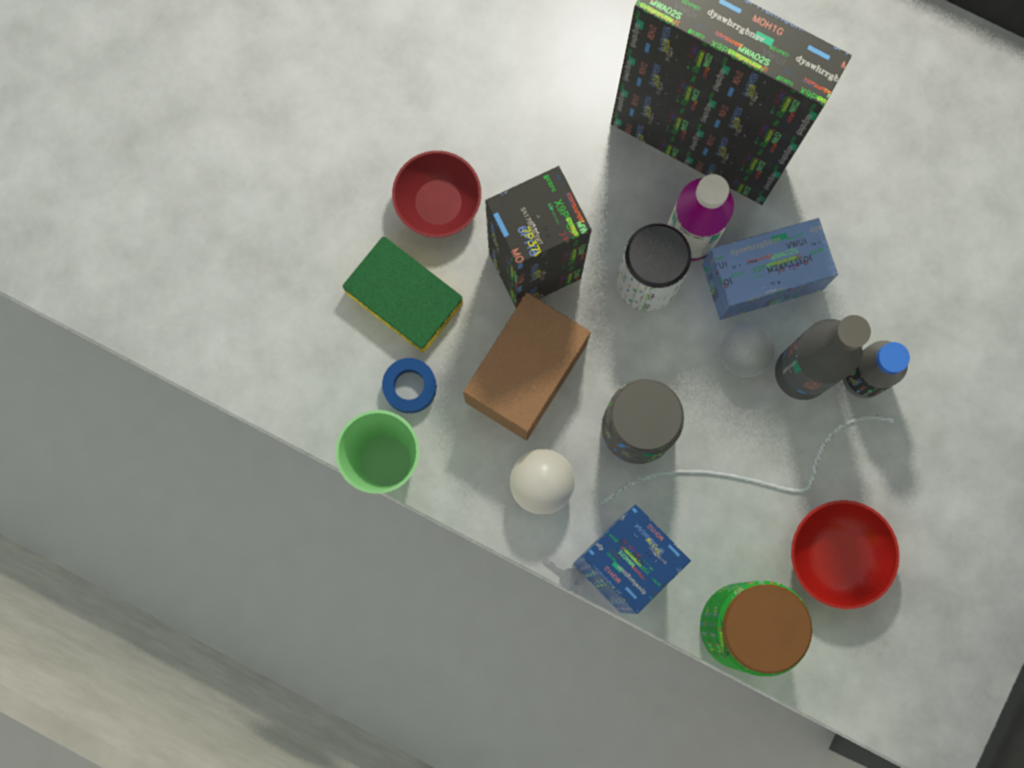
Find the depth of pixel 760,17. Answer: 1.2 m
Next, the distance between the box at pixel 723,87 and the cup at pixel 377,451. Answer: 0.5 m
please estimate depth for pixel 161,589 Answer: 2.1 m
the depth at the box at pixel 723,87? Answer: 1.3 m
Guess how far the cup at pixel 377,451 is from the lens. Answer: 1.5 m
